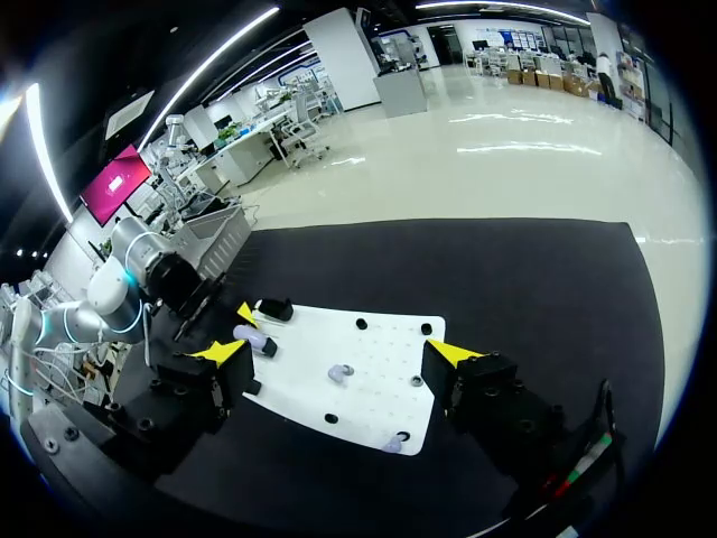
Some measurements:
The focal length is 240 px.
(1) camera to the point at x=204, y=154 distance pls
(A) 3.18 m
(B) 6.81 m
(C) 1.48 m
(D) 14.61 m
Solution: A
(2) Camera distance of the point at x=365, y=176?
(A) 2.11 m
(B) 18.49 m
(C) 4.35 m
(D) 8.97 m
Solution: A
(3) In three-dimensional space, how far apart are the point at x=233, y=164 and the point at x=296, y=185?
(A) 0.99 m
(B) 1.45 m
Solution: B
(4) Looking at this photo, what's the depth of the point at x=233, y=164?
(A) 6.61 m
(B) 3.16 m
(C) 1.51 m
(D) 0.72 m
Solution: B
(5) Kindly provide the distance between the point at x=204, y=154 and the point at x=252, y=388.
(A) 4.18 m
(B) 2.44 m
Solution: A
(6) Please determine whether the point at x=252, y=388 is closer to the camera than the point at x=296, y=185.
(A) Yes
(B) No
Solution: A
